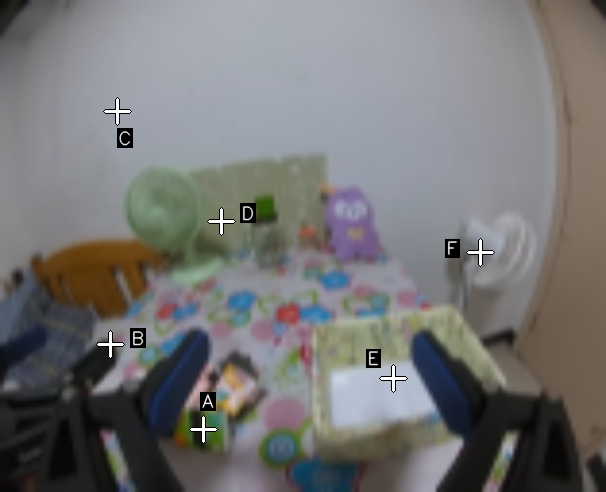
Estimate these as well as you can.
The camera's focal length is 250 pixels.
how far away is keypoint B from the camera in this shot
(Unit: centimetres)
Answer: 11.5 cm.
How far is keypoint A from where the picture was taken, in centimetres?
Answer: 22.3 cm.
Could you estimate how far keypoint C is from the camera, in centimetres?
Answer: 60.9 cm.
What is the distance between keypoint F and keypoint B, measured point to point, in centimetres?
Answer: 85.1 cm.
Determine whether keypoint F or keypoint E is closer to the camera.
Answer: Keypoint E.
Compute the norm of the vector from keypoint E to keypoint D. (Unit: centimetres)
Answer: 66.6 cm.
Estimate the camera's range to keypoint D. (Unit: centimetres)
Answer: 77.8 cm.
